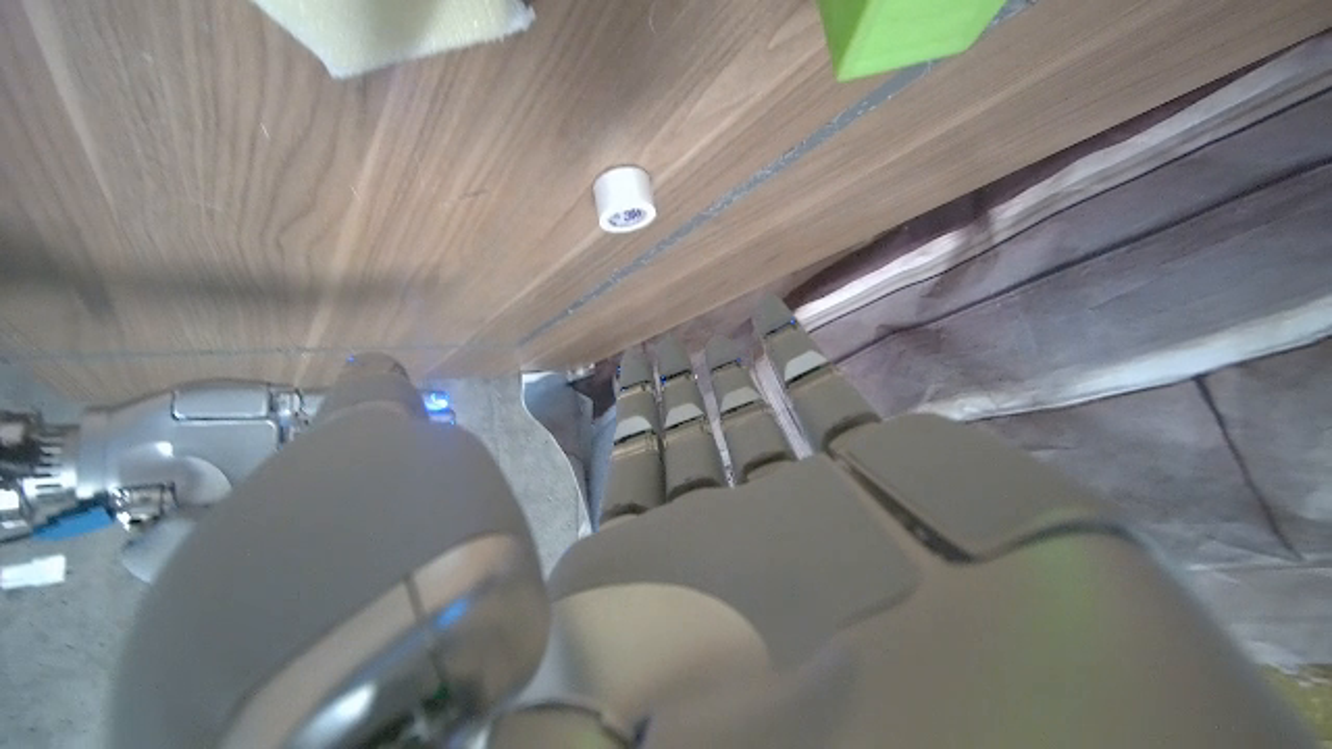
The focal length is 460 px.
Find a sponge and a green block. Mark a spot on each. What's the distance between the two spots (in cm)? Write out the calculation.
Sponge: pixel (363, 34), depth ≈ 17.7 cm
Green block: pixel (889, 34), depth ≈ 17.0 cm
Offset across the image ≈ 19.8 cm
Depth offset = 17.7 - 17.0 = 0.7 cm
Distance = sqrt(offset across the image^2 + depth offset^2) = sqrt(19.8^2 + 0.7^2) = 19.8 cm
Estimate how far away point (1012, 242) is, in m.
0.473
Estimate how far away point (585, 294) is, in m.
0.552
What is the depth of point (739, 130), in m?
0.301
